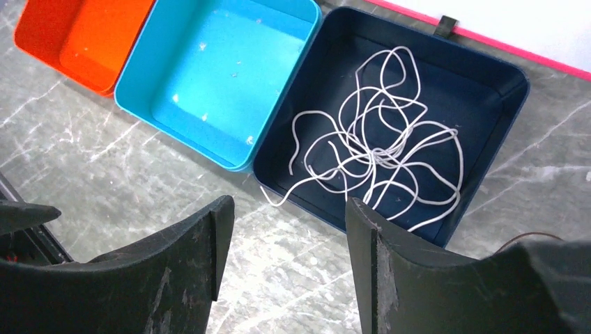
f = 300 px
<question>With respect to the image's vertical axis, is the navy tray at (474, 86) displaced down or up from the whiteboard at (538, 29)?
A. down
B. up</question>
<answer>A</answer>
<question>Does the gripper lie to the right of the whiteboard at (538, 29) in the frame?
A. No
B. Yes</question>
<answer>A</answer>
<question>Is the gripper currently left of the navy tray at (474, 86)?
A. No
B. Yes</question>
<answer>B</answer>
